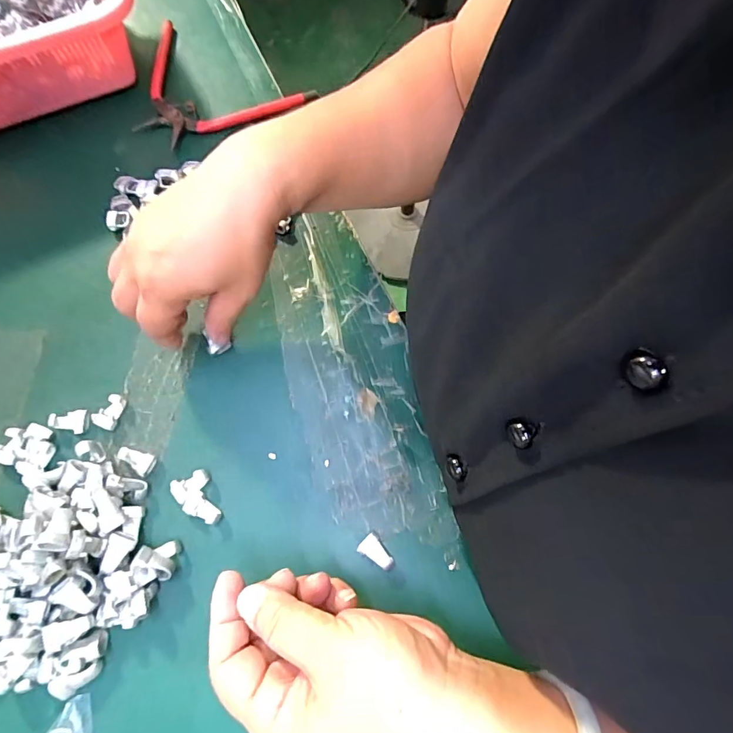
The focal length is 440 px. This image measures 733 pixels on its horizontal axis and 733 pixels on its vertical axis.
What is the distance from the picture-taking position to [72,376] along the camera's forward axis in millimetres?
309

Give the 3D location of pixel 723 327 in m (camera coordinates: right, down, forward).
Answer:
(0.089, -0.010, 0.106)

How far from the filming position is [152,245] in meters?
0.234

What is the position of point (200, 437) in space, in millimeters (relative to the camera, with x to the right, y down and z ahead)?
(-110, 47, 290)

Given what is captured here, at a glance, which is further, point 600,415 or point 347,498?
point 347,498

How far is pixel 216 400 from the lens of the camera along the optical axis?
299mm

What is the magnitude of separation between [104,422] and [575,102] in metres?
0.308

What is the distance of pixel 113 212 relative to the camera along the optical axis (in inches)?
13.35

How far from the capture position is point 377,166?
0.275m

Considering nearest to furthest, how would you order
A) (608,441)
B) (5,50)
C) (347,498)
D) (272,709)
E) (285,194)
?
(608,441), (272,709), (285,194), (347,498), (5,50)

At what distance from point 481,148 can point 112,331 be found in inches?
10.76

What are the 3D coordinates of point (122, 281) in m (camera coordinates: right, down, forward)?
(-0.137, -0.048, 0.249)

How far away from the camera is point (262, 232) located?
23.9cm

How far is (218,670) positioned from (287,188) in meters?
0.235

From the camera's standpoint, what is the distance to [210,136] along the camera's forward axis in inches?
14.61

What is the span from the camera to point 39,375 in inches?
12.13

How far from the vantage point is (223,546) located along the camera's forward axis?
269 mm

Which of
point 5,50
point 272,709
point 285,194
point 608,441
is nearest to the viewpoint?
point 608,441

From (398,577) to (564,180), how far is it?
0.752ft

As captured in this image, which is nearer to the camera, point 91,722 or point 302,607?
point 302,607

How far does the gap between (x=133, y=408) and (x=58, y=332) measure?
0.085 m

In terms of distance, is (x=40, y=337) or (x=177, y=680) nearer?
(x=177, y=680)

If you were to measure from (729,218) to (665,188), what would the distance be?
2.0cm
